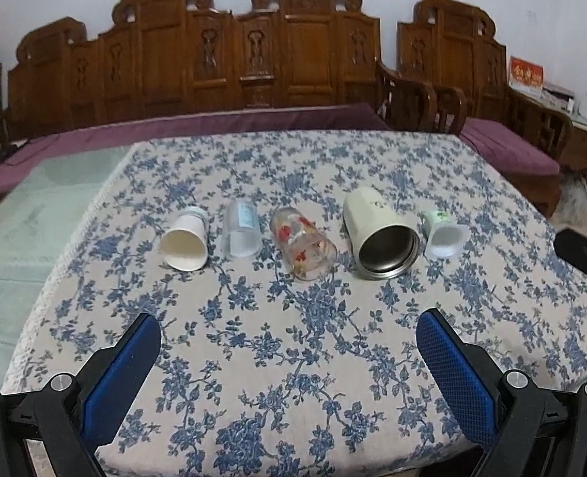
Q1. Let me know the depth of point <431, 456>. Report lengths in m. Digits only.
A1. 0.258

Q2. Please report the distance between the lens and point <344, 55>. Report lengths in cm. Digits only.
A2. 131.6

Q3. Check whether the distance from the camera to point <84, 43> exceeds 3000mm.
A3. No.

